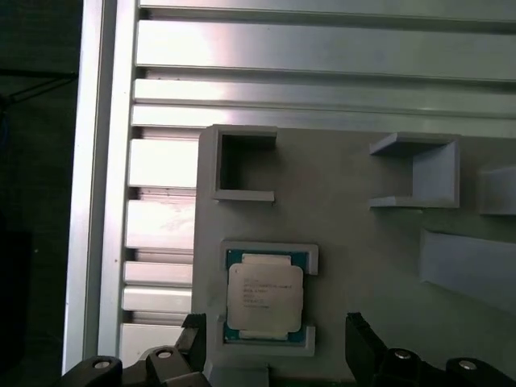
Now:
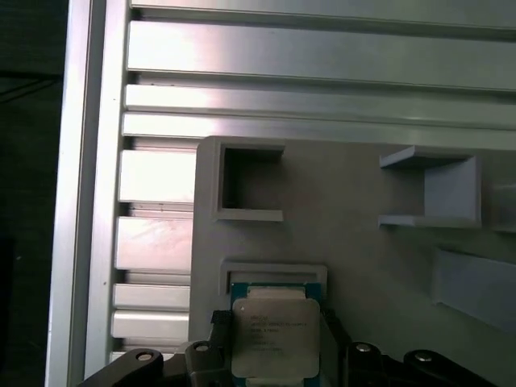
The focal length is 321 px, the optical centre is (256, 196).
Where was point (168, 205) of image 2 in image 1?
[173, 190]
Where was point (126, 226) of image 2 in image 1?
[136, 209]
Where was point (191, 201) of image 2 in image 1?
[194, 186]
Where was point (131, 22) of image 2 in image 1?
[140, 22]
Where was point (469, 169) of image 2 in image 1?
[449, 154]
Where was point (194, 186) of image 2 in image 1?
[197, 172]
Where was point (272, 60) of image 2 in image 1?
[270, 55]
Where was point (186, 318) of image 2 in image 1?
[189, 293]
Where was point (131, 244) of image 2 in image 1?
[139, 225]
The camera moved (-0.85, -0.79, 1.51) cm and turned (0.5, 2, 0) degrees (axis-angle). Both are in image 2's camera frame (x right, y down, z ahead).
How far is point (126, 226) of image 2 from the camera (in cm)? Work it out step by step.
Match in image 1: (136, 209)
Lens distortion: small
With the camera's turn undone = (136, 209) rotated by (-0.5, -2, 0) degrees = (123, 212)
Shift in y = 212 - 226 = -14 px
Pixels from centre = 212 - 196 = 16 px
Depth = (focal length * move down - pixels from centre * move ahead) / shift = (321 * (-0.79) - 16 * 1.51) / (-14) = (-253.59 - 24.16) / (-14) = -277.75 / (-14) = 19.8 cm
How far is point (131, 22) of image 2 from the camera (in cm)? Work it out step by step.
Match in image 1: (140, 22)
Lens distortion: small
With the camera's turn undone = (140, 22) rotated by (-0.5, -2, 0) degrees = (128, 23)
Shift in x = 128 - 131 = -3 px, too small to triangulate
Depth: about 19.5 cm
